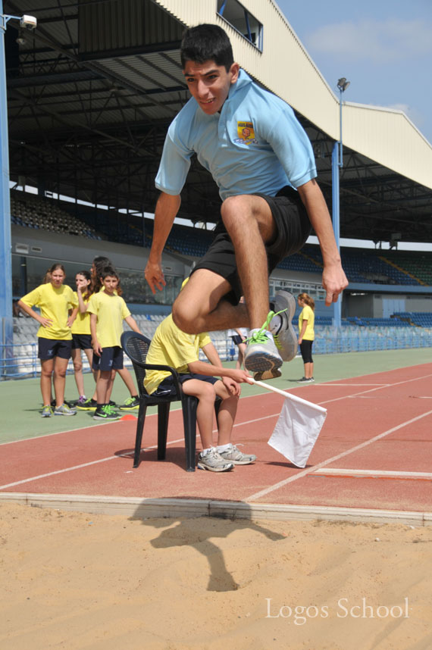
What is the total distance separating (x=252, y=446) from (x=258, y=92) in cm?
413

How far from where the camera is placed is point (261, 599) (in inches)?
109

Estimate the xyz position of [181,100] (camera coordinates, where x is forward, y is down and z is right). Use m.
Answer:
(25.50, -8.58, -1.32)

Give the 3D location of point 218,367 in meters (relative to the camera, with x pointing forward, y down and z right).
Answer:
(4.60, 0.29, 0.02)

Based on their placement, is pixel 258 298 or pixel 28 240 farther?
pixel 28 240

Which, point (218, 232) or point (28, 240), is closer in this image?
point (218, 232)

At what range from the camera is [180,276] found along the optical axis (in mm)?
37906

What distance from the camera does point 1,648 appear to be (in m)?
2.43

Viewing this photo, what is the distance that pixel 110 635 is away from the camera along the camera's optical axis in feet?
8.16

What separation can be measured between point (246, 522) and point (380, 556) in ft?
3.04

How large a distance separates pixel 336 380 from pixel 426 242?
50.7 m

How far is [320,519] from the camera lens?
379 cm

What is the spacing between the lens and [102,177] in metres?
38.9

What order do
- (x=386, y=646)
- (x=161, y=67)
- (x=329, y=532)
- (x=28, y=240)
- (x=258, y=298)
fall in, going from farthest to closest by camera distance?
(x=28, y=240) > (x=161, y=67) > (x=329, y=532) > (x=258, y=298) > (x=386, y=646)

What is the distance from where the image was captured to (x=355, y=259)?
56531 mm

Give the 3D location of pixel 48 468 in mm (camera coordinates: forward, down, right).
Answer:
(5504, 1183, -1377)

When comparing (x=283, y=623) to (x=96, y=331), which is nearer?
(x=283, y=623)

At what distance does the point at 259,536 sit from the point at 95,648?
132 centimetres

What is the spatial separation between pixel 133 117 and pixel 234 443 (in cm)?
2399

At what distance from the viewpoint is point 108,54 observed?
20.4 metres

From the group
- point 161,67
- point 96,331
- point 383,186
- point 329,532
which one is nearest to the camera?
point 329,532

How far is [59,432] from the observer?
759cm

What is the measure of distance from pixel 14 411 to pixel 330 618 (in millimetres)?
7771
